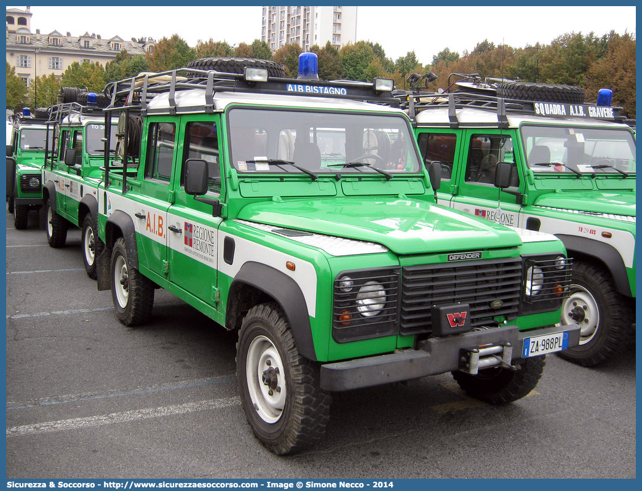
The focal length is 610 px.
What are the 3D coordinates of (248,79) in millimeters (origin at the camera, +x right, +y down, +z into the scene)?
(-587, -1341, 4926)

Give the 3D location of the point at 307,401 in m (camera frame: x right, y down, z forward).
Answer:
(-0.08, 0.89, 3.49)

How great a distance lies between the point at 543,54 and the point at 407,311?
32.4m

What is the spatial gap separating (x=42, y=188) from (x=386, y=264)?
9714 mm

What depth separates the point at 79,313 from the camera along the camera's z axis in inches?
271

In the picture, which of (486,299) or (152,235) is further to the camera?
(152,235)

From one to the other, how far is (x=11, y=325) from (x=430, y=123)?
5246mm

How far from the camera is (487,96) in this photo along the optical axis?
23.3ft

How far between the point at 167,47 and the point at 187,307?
188 ft

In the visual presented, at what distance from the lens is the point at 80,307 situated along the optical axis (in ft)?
23.5

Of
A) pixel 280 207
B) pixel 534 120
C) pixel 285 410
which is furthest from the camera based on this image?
pixel 534 120

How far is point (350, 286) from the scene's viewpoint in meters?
3.33

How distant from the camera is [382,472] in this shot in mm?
3670

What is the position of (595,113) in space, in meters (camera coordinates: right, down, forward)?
(3.14, -1.51, 6.99)

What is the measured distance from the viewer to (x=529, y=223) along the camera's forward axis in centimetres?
612

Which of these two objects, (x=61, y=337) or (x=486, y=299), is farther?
(x=61, y=337)

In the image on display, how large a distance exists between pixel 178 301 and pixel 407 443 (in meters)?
4.19

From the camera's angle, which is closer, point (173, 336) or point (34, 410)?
point (34, 410)

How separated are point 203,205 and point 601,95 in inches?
221

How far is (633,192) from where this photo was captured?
21.3 feet

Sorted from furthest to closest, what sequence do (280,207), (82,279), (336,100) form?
(82,279) → (336,100) → (280,207)

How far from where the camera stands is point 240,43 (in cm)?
7269

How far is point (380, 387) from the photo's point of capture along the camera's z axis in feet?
16.3
